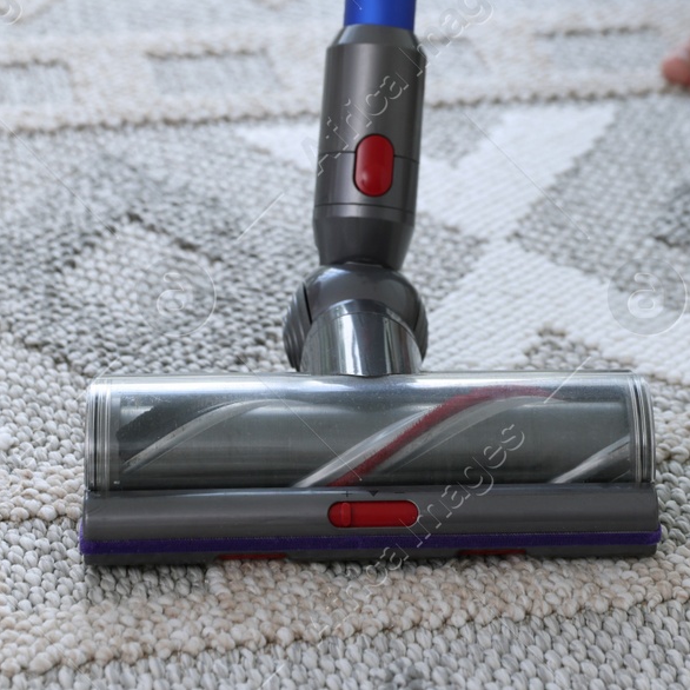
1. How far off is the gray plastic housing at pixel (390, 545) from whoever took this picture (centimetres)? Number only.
110.1
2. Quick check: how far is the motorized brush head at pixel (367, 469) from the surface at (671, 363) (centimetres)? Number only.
23.0
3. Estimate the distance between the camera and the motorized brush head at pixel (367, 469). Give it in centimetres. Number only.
109.2
